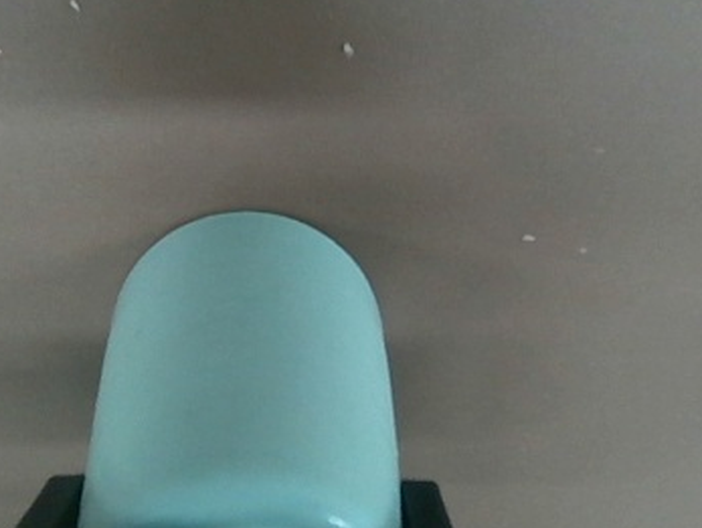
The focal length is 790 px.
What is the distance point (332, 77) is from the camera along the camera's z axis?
17.3cm

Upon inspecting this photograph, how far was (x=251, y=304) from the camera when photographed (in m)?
0.155

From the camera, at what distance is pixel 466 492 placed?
22.8cm

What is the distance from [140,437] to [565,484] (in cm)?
14.2

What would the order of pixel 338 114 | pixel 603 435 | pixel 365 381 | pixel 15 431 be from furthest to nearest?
pixel 603 435
pixel 15 431
pixel 338 114
pixel 365 381

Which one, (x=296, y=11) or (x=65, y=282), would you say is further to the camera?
(x=65, y=282)

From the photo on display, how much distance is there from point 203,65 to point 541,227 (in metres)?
0.090

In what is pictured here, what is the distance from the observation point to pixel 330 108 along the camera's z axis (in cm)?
17.6

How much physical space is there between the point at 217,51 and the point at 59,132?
0.040 metres

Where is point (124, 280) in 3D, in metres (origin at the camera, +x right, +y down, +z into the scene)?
(-0.055, 0.004, 0.188)

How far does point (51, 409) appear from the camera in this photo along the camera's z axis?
0.660 ft

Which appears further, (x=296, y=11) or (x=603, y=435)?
(x=603, y=435)

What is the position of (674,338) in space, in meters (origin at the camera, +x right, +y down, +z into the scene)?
(0.085, 0.020, 0.213)

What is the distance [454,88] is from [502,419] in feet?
0.307

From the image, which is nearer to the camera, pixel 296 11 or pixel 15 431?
pixel 296 11

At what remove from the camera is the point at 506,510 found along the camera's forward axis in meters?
0.232

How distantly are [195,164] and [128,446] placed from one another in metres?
0.071

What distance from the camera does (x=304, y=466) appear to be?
0.126m

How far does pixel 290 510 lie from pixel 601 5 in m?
0.126

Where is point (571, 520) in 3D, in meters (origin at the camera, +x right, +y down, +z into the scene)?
(0.064, 0.075, 0.237)

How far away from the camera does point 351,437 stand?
0.138 metres

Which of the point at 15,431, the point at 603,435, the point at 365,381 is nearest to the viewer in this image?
the point at 365,381

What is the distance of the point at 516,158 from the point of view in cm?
18.6
